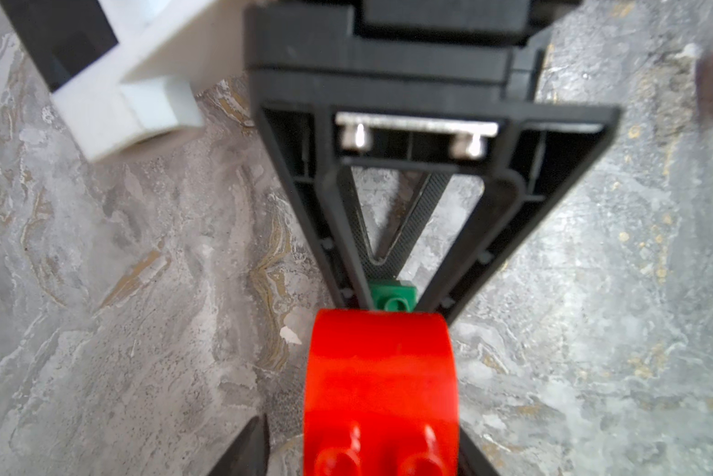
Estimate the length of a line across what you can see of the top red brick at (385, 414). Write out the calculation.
True size: about 3.5 cm
Edge pixels: (303, 414), (458, 415)
Apparent size = sqrt((458 - 303)^2 + (415 - 414)^2) = 155 px
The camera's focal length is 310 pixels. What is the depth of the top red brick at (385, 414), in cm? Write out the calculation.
Depth = focal length * true size / apparent size = 310 * 3.5 / 155 = 7.0 cm
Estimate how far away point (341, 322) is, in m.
0.079
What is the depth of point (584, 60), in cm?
14.4
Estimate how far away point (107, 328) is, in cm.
17.5
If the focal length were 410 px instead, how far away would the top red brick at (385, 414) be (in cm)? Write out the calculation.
Depth = focal length * true size / apparent size = 410 * 3.5 / 155 = 9.3 cm
